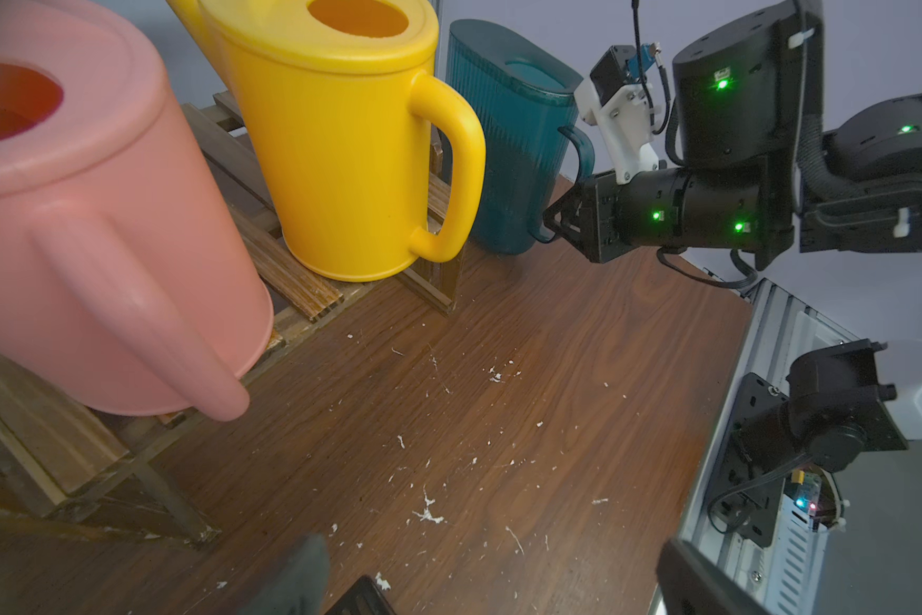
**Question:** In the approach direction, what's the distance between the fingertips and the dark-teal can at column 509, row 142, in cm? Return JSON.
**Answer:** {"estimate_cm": 35.8}

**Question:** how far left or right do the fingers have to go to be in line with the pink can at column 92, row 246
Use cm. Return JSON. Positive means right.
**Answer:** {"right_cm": -10.8}

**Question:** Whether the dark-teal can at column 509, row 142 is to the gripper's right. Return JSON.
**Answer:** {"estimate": true}

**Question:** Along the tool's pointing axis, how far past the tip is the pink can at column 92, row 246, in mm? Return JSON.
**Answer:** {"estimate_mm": 35}

